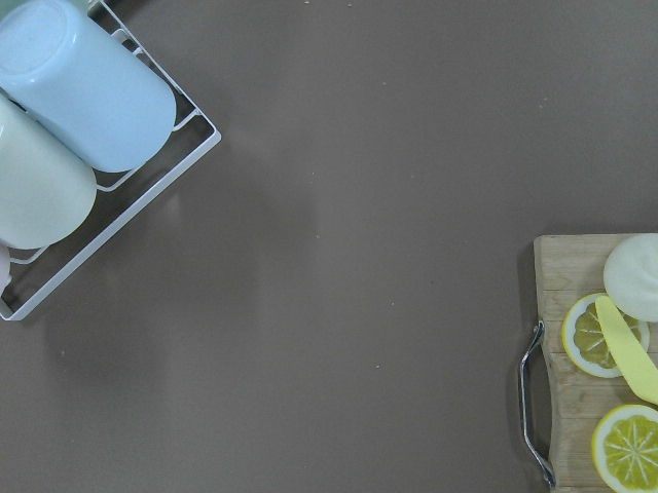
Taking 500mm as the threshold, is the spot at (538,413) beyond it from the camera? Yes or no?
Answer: No.
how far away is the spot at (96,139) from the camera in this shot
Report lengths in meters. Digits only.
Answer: 0.282
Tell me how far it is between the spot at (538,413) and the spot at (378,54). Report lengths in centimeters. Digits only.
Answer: 30.5
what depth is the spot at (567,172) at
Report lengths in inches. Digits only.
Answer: 14.6
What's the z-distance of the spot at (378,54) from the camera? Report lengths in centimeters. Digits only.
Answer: 39.6
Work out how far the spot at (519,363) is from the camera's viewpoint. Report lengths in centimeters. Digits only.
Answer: 35.1
